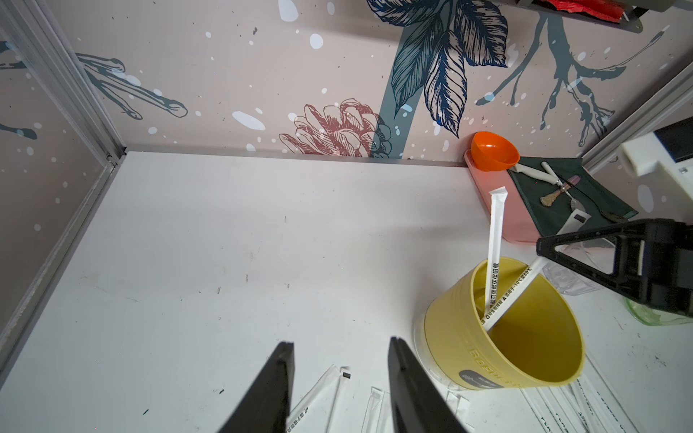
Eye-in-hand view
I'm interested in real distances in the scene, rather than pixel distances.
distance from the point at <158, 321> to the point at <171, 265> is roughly 7.5 cm
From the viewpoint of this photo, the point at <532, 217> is 55.3 cm away.
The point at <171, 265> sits 36.2 cm from the camera.
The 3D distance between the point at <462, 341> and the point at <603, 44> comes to 66.4 cm.
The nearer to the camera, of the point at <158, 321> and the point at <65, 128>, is the point at <158, 321>.
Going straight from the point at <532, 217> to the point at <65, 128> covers 92.1 cm.
